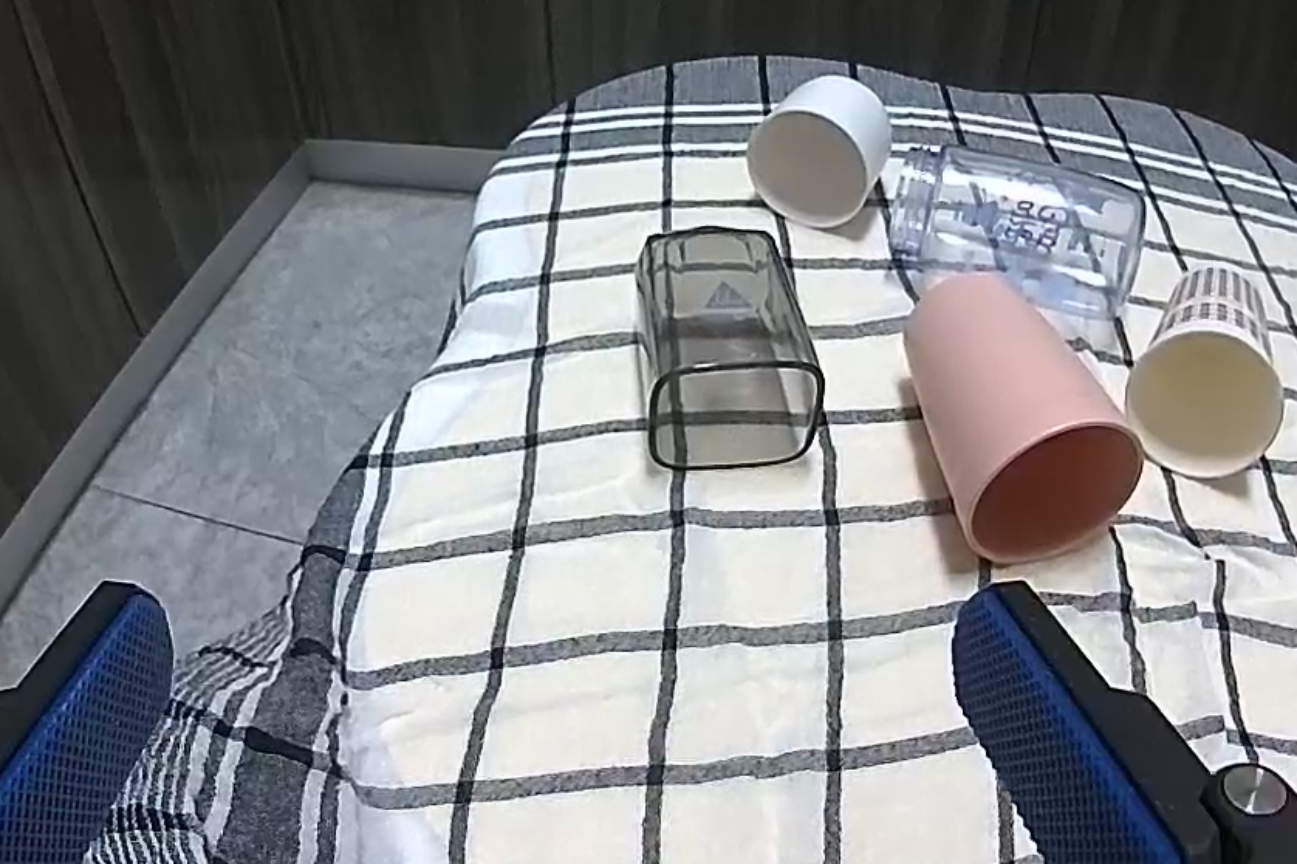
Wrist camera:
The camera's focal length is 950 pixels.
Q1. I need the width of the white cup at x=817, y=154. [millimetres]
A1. 65

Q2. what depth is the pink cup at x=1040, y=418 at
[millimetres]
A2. 295

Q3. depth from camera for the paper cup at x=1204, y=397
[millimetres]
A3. 334

